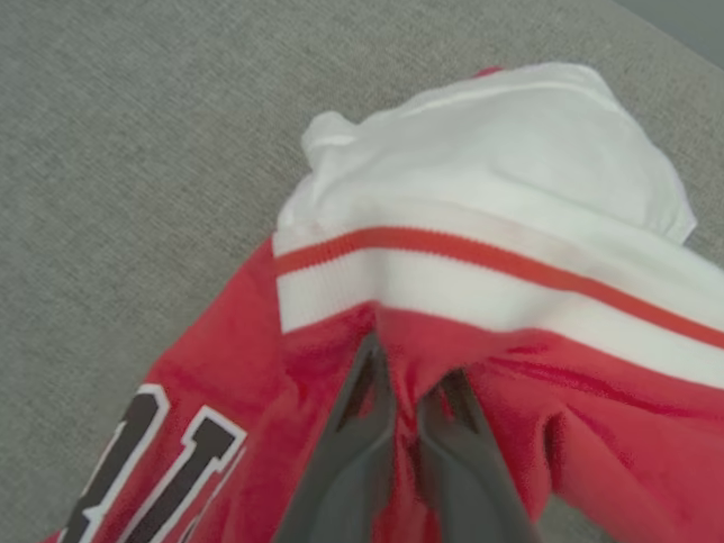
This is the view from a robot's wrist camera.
### Out of pixel (x=160, y=377) and pixel (x=12, y=283), which is closer in? Tell me briefly.
Pixel (x=160, y=377) is closer.

### Need depth of pixel (x=713, y=100) from the camera. Measure in millimeters. Tell me briefly.
It's about 205 mm away.

### Which object lies further away from the lens, pixel (x=177, y=208) or pixel (x=672, y=120)? Tell me briefly.
Pixel (x=672, y=120).

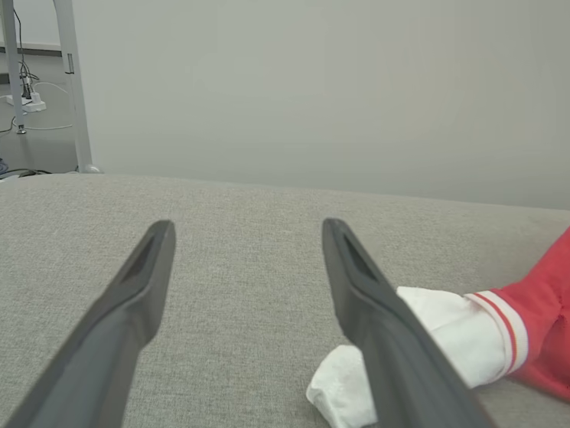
### Out of pixel (x=506, y=233) and the sleeve at (x=449, y=333), which is closer in? Tell me briefly.
The sleeve at (x=449, y=333) is closer.

### Need depth of pixel (x=154, y=102) from the camera. Measure in millimeters. Tell me briefly.
It's about 636 mm away.

### Which object lies further away from the lens, pixel (x=427, y=4) or pixel (x=480, y=380)? Tell me briefly.
Pixel (x=427, y=4).

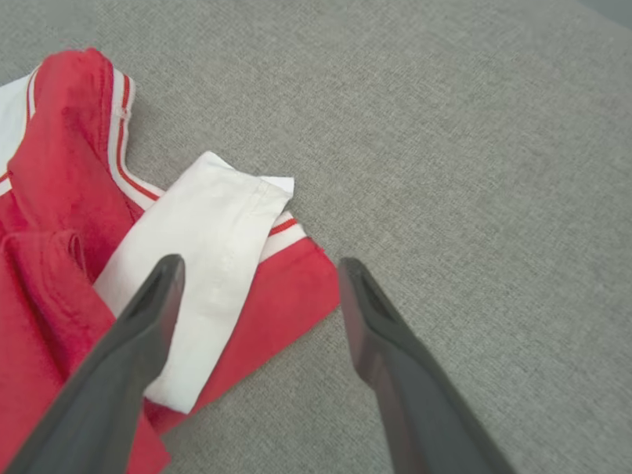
### Out of the garment at (x=59, y=209) and pixel (x=141, y=142), which is closer in? Tell me briefly.
The garment at (x=59, y=209) is closer.

### Need depth of pixel (x=41, y=178) from the camera. Measure in millimeters. Tell me briefly.
It's about 159 mm away.

### Which object lies further away from the lens, pixel (x=264, y=281) or pixel (x=570, y=12)? Tell me briefly.
Pixel (x=570, y=12).

